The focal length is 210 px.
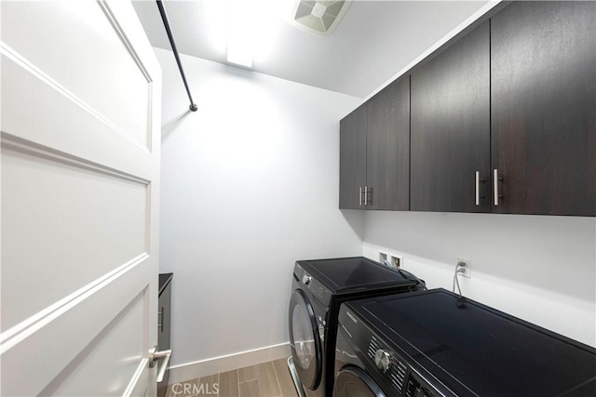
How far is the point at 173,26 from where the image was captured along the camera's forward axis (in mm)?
1364

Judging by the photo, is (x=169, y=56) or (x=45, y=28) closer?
(x=45, y=28)

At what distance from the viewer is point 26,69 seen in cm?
32

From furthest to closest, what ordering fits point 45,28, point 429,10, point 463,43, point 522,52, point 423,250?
point 423,250 > point 429,10 > point 463,43 > point 522,52 > point 45,28

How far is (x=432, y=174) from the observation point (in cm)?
110

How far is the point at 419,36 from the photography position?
1.40m

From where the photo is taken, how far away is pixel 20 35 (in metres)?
0.32

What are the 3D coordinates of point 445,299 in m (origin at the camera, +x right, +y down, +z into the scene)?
(0.85, 0.59, 1.19)

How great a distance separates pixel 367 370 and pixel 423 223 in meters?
1.10

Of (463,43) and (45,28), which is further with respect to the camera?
(463,43)

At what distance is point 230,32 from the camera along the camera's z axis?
138 cm

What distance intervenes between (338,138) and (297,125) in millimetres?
449

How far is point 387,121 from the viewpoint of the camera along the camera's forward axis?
1414 millimetres

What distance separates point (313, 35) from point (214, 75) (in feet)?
2.83

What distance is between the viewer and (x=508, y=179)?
797 mm

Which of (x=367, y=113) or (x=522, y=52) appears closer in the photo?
(x=522, y=52)

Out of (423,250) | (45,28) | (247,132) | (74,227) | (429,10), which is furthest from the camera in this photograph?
(247,132)

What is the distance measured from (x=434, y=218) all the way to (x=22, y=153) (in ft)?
5.94

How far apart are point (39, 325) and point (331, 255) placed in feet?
6.26

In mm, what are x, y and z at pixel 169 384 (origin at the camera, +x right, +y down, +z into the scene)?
(-995, 1436, 1587)

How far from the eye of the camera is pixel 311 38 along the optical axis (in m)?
1.43

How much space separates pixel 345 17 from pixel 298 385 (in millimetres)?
2566

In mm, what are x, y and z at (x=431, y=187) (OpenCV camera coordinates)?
(719, -60, 1106)
